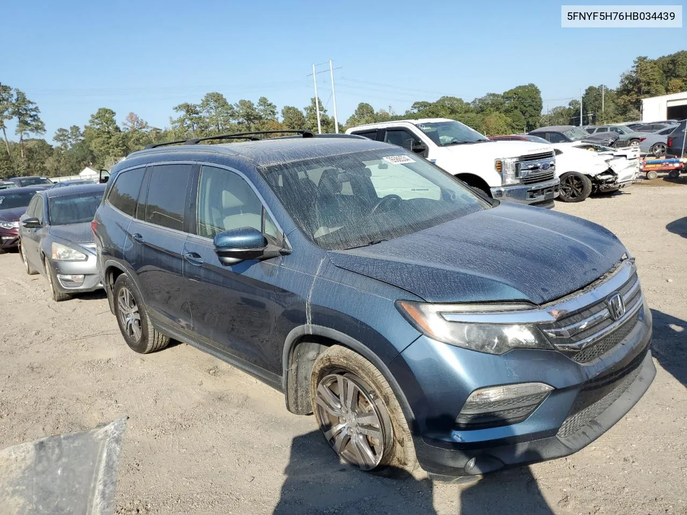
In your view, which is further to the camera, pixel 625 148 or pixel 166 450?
pixel 625 148

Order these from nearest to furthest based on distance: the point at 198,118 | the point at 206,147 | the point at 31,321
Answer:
the point at 206,147, the point at 31,321, the point at 198,118

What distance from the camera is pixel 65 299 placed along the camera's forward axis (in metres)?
7.88

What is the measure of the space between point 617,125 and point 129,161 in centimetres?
3155

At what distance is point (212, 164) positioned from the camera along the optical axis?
3.98m

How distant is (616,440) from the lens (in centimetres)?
326

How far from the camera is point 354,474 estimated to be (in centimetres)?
318

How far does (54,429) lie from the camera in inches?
162

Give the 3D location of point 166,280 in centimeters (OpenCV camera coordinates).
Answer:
(-140, 19, 436)

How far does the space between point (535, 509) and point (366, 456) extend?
0.90 metres

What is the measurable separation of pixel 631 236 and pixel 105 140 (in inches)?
2901

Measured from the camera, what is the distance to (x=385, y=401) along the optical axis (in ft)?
9.14

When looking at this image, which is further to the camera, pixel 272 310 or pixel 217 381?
pixel 217 381

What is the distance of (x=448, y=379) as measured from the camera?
2.50m

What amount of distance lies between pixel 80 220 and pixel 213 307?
558cm

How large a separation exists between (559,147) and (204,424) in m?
11.5

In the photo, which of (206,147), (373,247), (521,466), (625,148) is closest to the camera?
(521,466)

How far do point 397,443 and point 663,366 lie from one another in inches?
94.0

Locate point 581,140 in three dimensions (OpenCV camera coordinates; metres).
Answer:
(9.49, -4.67, 21.89)

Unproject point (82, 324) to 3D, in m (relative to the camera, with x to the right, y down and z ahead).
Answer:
(-3.15, 0.82, 6.65)

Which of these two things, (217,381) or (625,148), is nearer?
(217,381)

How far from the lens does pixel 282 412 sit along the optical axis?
404 centimetres

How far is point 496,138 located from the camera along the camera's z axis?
1497 centimetres
